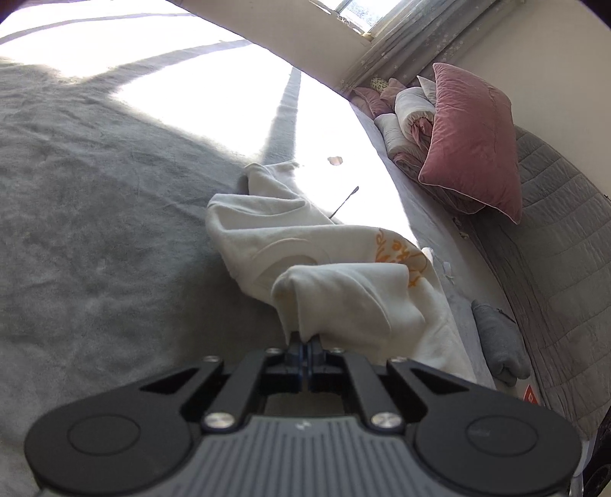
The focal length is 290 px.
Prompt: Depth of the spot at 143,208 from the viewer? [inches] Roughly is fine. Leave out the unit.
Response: 8

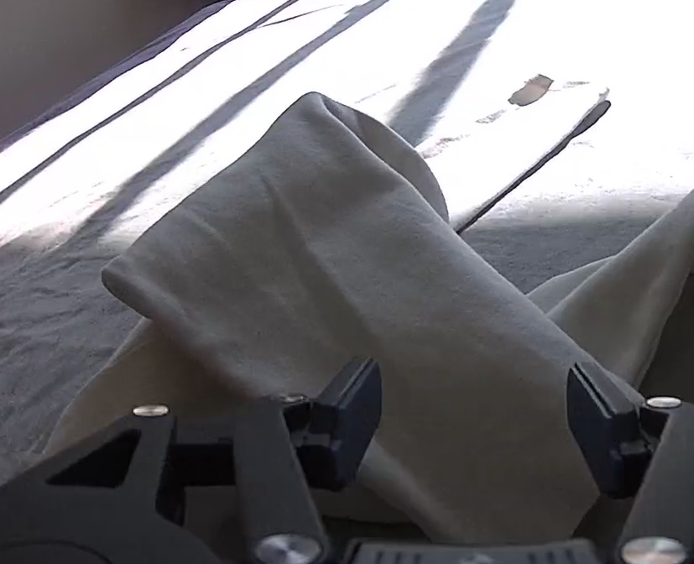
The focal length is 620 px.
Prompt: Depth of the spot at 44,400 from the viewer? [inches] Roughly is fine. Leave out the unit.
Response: 14

